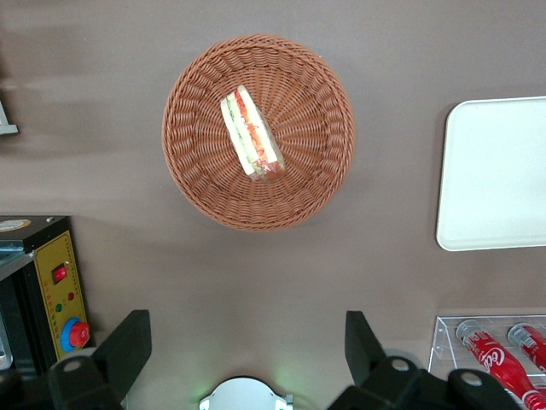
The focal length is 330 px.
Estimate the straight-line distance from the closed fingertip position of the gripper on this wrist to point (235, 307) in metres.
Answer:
0.513

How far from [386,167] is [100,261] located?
55.4 cm

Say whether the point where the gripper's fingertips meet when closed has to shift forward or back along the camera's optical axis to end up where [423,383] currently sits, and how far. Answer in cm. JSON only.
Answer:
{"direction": "back", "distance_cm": 6.3}

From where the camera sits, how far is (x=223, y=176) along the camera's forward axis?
1.851 feet

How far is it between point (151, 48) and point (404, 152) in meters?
0.446

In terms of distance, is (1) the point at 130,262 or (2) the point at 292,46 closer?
(2) the point at 292,46

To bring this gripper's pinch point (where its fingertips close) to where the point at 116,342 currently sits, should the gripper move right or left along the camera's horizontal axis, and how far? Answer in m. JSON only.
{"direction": "left", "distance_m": 0.045}

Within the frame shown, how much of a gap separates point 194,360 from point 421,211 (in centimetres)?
54.2

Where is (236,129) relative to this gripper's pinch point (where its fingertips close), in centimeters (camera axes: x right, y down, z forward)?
(-4.3, -16.6, 30.7)

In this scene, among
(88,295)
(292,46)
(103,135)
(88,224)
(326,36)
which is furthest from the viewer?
(88,295)

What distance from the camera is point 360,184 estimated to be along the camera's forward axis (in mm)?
582

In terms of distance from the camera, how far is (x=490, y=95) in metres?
0.538

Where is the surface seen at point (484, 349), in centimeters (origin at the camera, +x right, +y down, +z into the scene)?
(37.7, 25.3, 59.4)

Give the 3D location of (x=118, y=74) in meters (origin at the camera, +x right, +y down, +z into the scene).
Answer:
(-0.251, -0.215, 0.525)

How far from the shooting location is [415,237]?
0.612 metres

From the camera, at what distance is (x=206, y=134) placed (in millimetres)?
545

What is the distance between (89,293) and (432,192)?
67.3 centimetres

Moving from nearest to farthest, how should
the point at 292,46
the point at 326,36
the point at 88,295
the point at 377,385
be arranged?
the point at 377,385
the point at 292,46
the point at 326,36
the point at 88,295

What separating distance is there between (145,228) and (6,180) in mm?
249

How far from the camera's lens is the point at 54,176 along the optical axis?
1.881 feet

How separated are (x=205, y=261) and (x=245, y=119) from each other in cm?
28.8

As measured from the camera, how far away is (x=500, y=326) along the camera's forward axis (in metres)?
0.669

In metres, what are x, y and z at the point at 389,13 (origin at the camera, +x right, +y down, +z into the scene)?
(0.175, -0.300, 0.503)

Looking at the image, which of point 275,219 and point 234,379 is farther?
point 234,379

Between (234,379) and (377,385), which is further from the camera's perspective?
(234,379)

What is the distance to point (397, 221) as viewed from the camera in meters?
0.603

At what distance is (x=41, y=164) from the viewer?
1.860 ft
